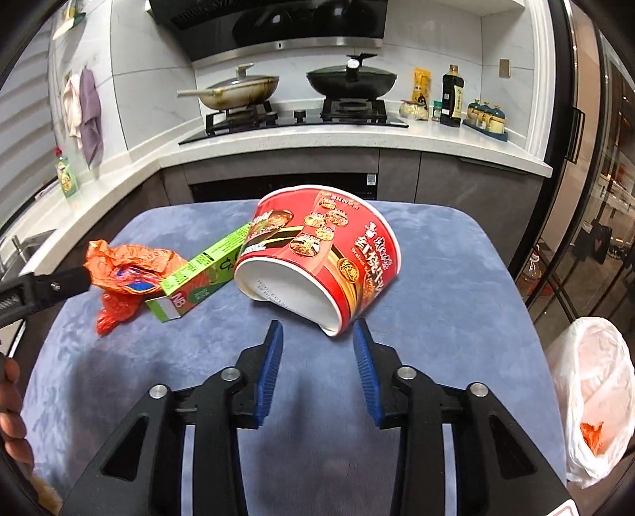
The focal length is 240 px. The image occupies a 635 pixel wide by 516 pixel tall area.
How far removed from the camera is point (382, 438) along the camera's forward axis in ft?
0.480

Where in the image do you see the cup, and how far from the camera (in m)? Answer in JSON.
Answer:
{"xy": [318, 254], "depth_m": 0.170}

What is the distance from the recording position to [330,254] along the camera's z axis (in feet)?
0.573

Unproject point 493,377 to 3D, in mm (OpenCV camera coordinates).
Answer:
(161, 102, 168)

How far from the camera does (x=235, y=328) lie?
0.225 meters

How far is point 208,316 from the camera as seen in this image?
0.236 m

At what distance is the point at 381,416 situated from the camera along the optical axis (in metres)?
0.064

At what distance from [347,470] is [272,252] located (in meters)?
0.167

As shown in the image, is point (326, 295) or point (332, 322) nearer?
point (326, 295)

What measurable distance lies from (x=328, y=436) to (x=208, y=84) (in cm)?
138.7

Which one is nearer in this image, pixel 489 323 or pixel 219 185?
pixel 489 323

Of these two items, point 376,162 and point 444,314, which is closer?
point 444,314

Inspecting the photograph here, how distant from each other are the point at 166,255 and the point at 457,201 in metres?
0.757

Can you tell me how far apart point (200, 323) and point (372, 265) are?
179mm

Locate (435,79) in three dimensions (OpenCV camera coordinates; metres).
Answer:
(0.545, -0.873, 0.802)

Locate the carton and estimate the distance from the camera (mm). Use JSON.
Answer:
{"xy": [199, 274], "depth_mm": 230}

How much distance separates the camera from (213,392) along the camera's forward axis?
0.223ft

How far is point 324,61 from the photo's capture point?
0.815m

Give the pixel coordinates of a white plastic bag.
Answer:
(591, 397)

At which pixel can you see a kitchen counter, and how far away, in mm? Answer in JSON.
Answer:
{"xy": [357, 139], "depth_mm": 564}

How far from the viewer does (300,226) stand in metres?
0.187
